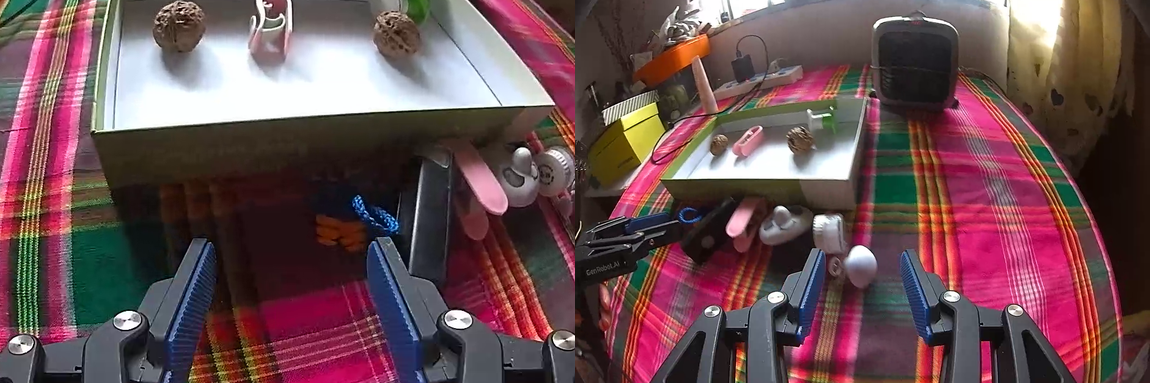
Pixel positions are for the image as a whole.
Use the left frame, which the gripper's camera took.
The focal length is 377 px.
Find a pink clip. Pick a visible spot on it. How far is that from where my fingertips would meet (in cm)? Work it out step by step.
Where the fingertips would meet: at (289, 249), depth ≈ 13.1 cm
Pink clip: at (270, 24), depth ≈ 20.7 cm
Ahead = object depth - fingertip depth = 20.7 - 13.1 = 7.6 cm
Right of the fingertips ≈ -1.2 cm
Down from the fingertips ≈ -10.7 cm
Total distance = sqrt(ahead^2 + right^2 + down^2) = sqrt(7.6^2 + (-1.2)^2 + (-10.7)^2) = 13.2 cm
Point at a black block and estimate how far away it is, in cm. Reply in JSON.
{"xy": [432, 219], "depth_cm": 13.1}
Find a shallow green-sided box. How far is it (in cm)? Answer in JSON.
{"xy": [310, 146], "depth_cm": 14.7}
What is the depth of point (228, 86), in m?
0.185
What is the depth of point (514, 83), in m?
0.213
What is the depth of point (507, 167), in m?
0.167
